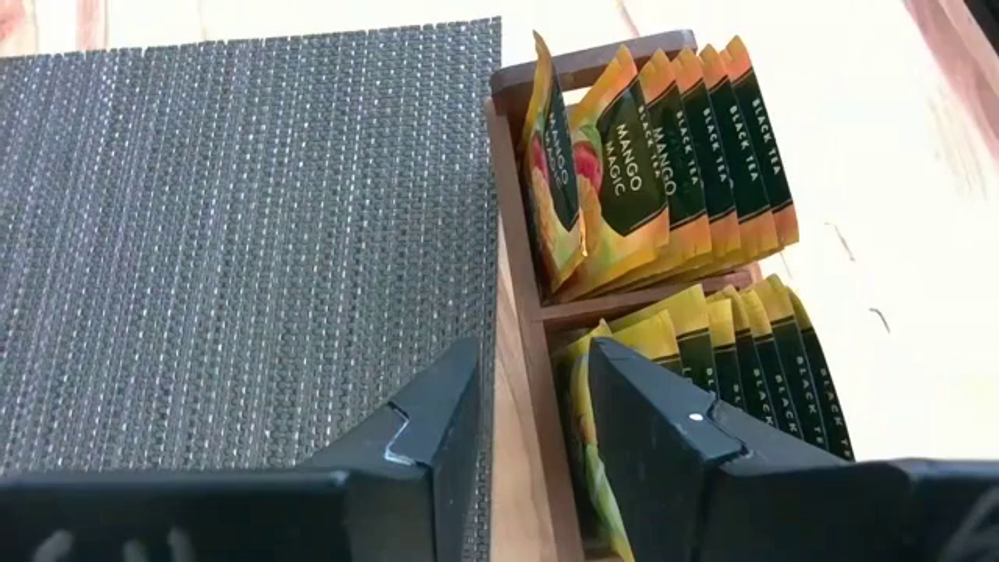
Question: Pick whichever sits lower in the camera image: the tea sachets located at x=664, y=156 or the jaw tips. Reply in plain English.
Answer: The jaw tips are lower in the camera image.

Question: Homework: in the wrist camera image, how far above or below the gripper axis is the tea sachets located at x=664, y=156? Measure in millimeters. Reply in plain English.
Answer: A correction of 37 mm up.

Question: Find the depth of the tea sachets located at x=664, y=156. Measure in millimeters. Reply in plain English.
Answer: Roughly 152 mm.

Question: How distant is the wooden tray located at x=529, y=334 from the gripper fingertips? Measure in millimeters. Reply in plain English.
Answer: 56 mm in a straight line.

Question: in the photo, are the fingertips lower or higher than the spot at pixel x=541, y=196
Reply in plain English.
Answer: The fingertips are lower in the photo.

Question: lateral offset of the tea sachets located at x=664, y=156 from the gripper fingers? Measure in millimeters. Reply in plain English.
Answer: 40 mm to the right, approximately.

